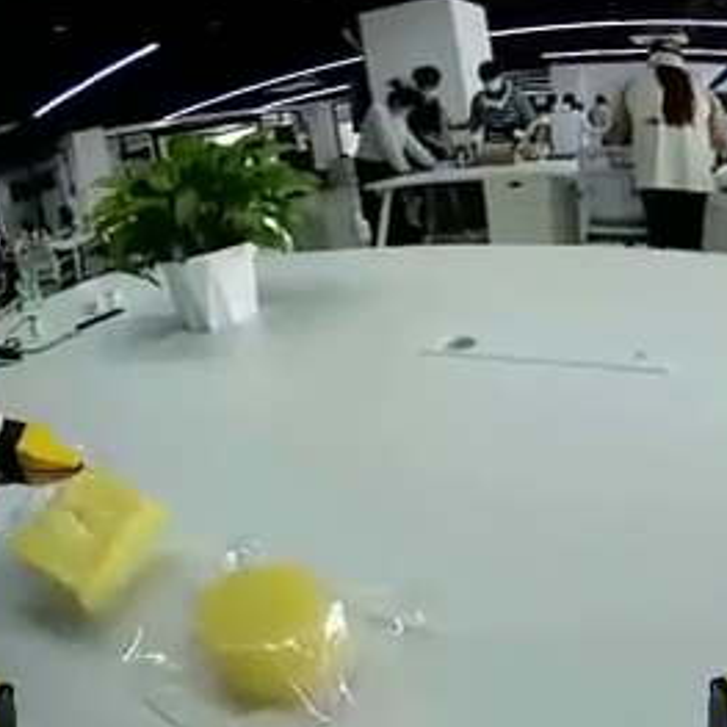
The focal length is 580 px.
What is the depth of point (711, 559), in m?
0.31
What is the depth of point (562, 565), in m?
0.34
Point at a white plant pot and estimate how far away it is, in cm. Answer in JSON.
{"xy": [211, 288], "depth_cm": 88.7}
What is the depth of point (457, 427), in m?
0.51
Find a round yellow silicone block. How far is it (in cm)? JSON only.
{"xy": [269, 628], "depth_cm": 27.6}
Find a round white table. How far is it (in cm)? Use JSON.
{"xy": [637, 584], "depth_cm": 30.6}
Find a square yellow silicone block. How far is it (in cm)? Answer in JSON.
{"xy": [92, 537], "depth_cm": 36.4}
